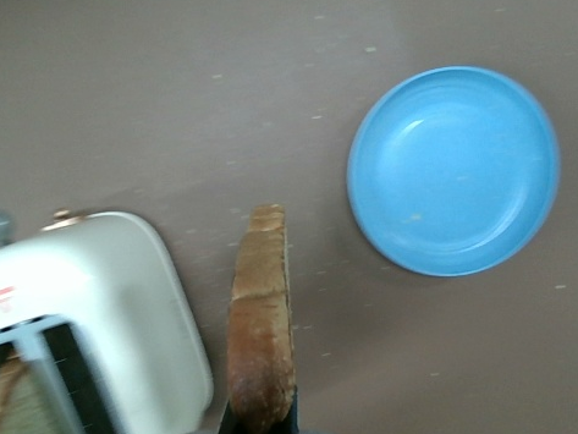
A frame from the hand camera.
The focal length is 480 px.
When you look at this photo, can you tell me which of the two, the blue plate at (452, 171) or the brown-crusted bread slice at (263, 322), is positioned farther away from the camera that took it?
For the blue plate at (452, 171) versus the brown-crusted bread slice at (263, 322), the deeper object is the blue plate.
When you look at this photo, can you tell me which of the two, the surface at (99, 213) or the white toaster at (94, 300), is positioned farther away from the camera that took it?
For the surface at (99, 213) versus the white toaster at (94, 300), the deeper object is the surface at (99, 213).
When you look at this photo, can you tell me which of the two, the surface at (529, 226) or the surface at (25, 346), is positioned farther away from the camera that took it?
For the surface at (529, 226) versus the surface at (25, 346), the deeper object is the surface at (529, 226).
Estimate depth: the surface at (528, 364).
The surface at (528, 364) lies at roughly 0.500 metres from the camera.
